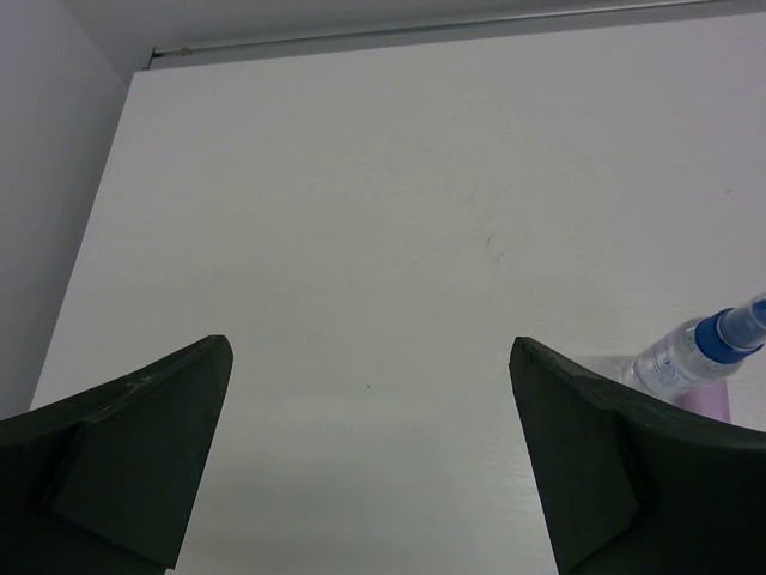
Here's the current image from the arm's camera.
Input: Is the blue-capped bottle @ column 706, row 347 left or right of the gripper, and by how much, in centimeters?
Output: Right 15.2 cm
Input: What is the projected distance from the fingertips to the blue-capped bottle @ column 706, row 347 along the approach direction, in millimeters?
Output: 32 mm
